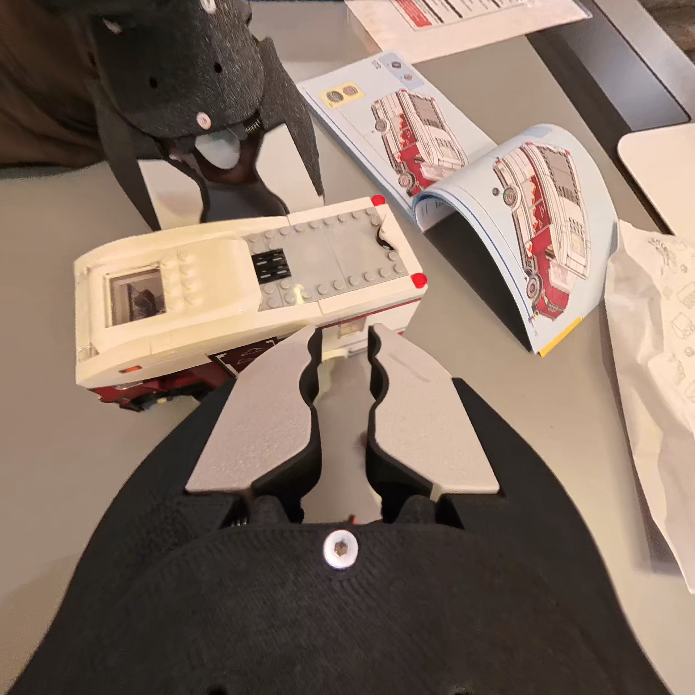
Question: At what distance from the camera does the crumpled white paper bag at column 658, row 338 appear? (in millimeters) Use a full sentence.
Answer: The range from the camera to the crumpled white paper bag at column 658, row 338 is 201mm.

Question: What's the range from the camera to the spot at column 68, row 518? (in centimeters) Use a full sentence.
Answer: The z-distance from the camera to the spot at column 68, row 518 is 17.1cm.

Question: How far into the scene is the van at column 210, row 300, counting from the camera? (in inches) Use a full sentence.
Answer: Seen from the camera, the van at column 210, row 300 lies at a depth of 5.2in.

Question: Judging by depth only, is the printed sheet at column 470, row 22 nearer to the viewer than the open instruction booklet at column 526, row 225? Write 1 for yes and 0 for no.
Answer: 0

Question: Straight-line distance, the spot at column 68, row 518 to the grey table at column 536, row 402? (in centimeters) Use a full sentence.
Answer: Measured point to point, the spot at column 68, row 518 and the grey table at column 536, row 402 are 31.0cm apart.

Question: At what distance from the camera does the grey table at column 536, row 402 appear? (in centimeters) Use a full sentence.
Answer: Along the camera's viewing axis, the grey table at column 536, row 402 is 21.3cm out.

